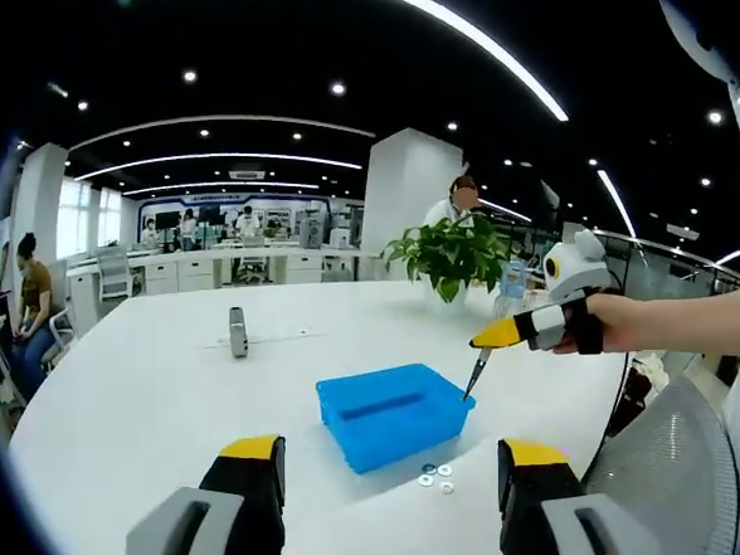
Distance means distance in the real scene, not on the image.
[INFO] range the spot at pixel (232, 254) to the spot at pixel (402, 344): 246.8cm
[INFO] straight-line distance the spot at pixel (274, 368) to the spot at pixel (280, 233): 503.3cm
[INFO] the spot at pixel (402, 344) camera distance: 57.0cm
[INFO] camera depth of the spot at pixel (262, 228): 493.5cm
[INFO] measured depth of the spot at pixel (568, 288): 23.3cm
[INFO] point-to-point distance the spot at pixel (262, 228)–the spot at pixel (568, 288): 535.8cm
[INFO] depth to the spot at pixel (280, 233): 506.5cm
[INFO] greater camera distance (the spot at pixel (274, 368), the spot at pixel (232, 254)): the spot at pixel (232, 254)
